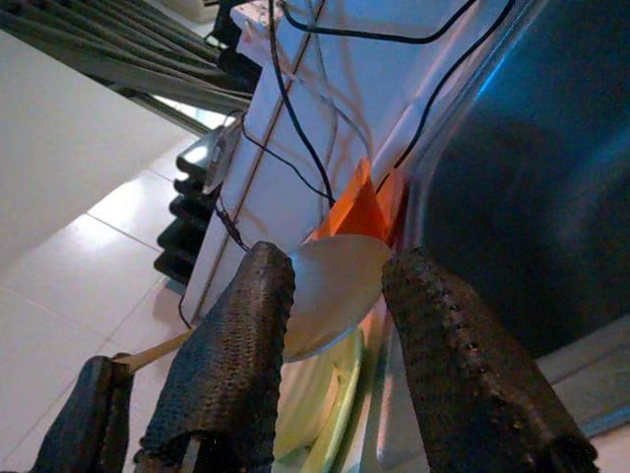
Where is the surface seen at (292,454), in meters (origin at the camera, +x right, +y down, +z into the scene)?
(-0.016, 0.167, 0.288)

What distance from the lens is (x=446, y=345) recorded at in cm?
6.9

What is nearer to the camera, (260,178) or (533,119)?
(533,119)

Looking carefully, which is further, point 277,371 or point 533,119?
point 533,119

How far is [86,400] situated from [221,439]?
173mm

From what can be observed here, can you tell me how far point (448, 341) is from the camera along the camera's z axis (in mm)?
68

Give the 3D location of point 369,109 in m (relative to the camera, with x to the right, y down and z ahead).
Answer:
(0.075, -0.164, 0.534)

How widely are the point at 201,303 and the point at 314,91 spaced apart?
572 millimetres

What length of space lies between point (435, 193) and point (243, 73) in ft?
1.219

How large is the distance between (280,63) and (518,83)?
0.287 metres

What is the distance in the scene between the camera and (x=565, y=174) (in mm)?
402

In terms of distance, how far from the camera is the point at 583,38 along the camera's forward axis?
0.357 m

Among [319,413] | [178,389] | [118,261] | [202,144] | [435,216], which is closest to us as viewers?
[178,389]

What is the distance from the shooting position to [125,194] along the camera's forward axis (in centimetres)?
115.1

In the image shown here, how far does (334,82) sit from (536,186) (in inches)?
11.10

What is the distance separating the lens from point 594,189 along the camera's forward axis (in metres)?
0.389

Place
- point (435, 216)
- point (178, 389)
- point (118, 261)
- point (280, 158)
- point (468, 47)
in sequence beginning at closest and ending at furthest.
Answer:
point (178, 389)
point (435, 216)
point (468, 47)
point (280, 158)
point (118, 261)

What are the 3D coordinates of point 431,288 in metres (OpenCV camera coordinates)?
(0.024, 0.012, 0.079)

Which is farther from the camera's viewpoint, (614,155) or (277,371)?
(614,155)

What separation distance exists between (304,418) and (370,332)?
8.1 centimetres

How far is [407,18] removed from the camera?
0.456 metres

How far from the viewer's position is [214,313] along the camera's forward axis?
7.2cm

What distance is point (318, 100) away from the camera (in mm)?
541
